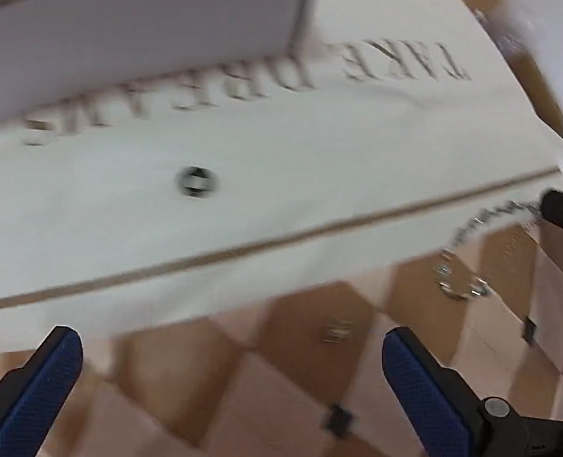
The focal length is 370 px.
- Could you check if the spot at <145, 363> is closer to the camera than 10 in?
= yes
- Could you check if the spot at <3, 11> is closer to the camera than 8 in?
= yes
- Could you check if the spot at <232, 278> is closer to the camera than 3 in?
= no
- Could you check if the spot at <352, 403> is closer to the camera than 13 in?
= yes
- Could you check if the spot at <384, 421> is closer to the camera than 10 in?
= yes
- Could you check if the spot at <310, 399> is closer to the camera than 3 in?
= no
